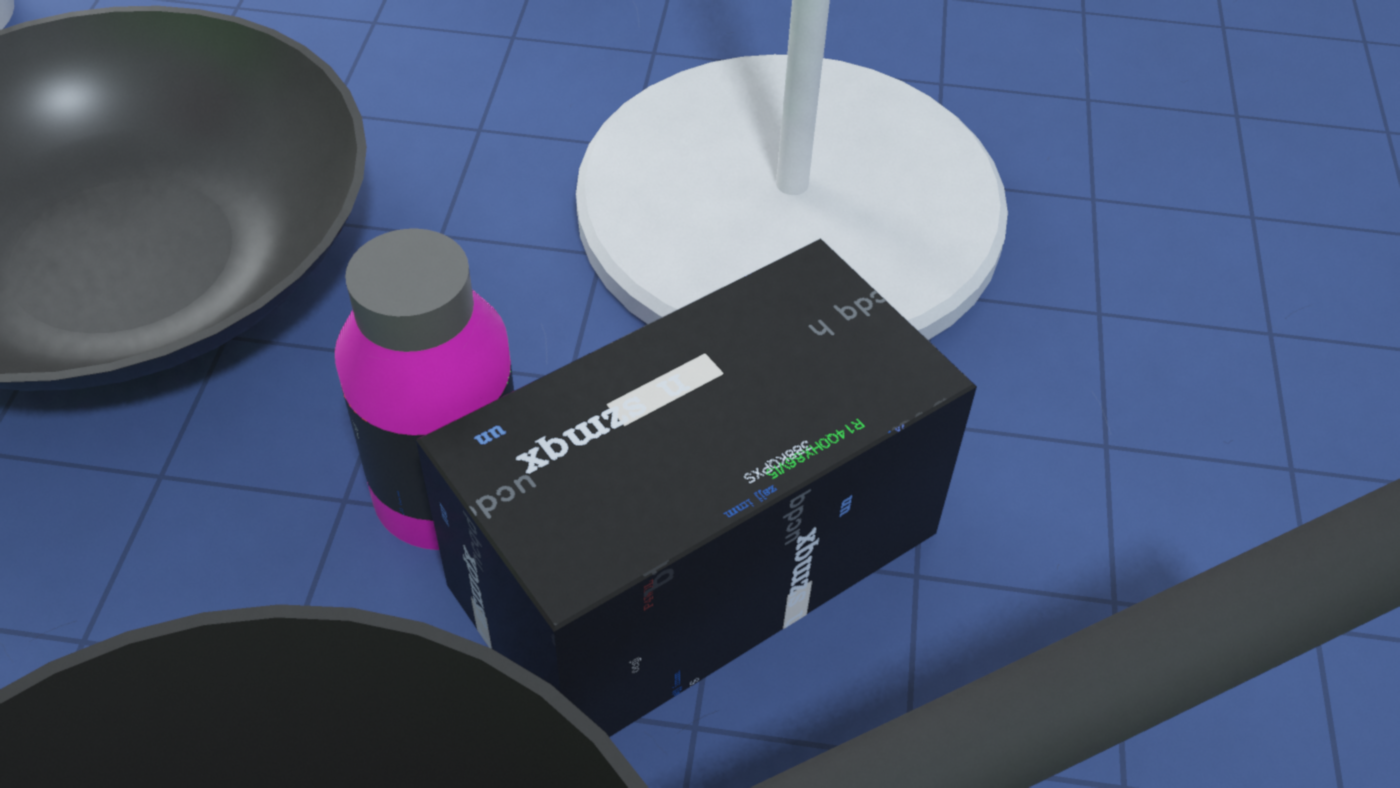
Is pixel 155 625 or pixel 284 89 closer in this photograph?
pixel 155 625

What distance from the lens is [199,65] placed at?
50.1cm

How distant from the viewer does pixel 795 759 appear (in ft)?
1.209

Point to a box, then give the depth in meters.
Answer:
(696, 483), 0.339 meters

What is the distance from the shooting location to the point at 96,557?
0.402 metres

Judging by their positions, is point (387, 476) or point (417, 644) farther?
point (387, 476)

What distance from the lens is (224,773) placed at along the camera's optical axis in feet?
1.065

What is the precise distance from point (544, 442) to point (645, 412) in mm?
26

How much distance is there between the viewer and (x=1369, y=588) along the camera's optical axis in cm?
26.8

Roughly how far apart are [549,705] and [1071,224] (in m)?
0.300

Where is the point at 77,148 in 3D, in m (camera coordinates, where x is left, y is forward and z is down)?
(0.218, 0.498, -0.086)

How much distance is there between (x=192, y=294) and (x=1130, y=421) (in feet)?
0.991

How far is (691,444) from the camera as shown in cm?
34.6

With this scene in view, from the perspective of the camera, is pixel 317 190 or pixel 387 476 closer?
pixel 387 476

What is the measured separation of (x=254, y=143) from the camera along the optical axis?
0.496 meters

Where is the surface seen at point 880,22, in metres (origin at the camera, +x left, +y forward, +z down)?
(-0.072, 0.569, -0.149)

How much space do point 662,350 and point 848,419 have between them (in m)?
0.051

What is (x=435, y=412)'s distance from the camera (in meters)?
0.359
